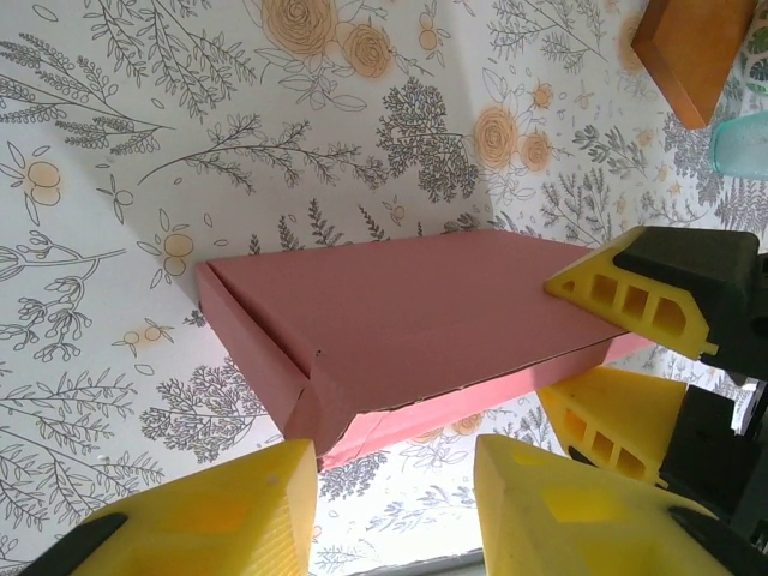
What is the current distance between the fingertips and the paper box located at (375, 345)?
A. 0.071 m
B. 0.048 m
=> B
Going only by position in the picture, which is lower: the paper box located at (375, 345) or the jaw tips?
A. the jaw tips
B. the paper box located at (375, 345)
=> A
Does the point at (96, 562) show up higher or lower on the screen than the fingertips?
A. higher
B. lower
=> B
